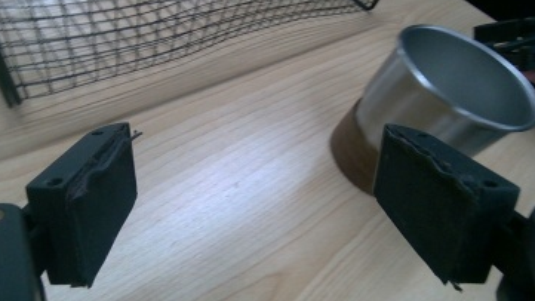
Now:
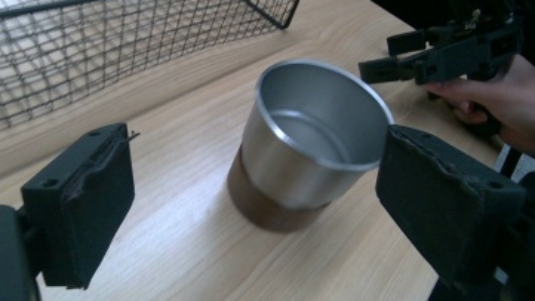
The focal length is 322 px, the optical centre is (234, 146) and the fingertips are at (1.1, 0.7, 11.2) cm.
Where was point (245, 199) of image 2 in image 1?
[355, 160]
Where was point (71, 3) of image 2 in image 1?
out of view
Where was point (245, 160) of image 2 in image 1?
[361, 120]
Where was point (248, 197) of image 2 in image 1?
[359, 159]
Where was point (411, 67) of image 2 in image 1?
[513, 53]
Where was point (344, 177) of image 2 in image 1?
[481, 134]
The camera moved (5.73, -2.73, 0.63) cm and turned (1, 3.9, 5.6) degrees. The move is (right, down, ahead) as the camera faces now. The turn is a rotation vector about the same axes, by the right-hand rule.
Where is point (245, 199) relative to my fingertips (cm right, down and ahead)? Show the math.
In image 1: (355, 160)
Lens distortion: small
With the camera's turn undone = (355, 160) rotated by (-1, -3.9, -5.6) degrees = (332, 155)
Disparity in x = 332 - 245 = 87 px
Pixels from centre = 332 - 234 = 98 px
Depth = (focal length * move right - pixels from centre * move ahead) / disparity = (322 * 5.73 - 98 * 0.63) / 87 = (1845.06 - 61.74) / 87 = 1783.32 / 87 = 20.5 cm
Right of the camera = (x - centre x) * depth / focal length = (245 - 234) * 20.5 / 322 = 0.7 cm
Down from the camera = (y - centre y) * depth / focal length = (199 - 146) * 20.5 / 322 = 3.4 cm
Offset = (right, down, depth) - fingertips = (0.7, 3.4, 20.5) - (1.1, 0.7, 11.2) = (-0.4, 2.7, 9.3) cm
Between the fingers? no
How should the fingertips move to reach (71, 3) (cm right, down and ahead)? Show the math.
In image 1: out of view, so can't triangulate
Estimated depth ≈ 16.8 cm
Right of the camera = (x - centre x) * depth / focal length = (71 - 234) * 16.8 / 322 = -8.5 cm
Down from the camera = (y - centre y) * depth / focal length = (3 - 146) * 16.8 / 322 = -7.5 cm
Offset = (right, down, depth) - fingertips = (-8.5, -7.5, 16.8) - (1.1, 0.7, 11.2) = (-9.6, -8.2, 5.6) cm
Between the fingers? no
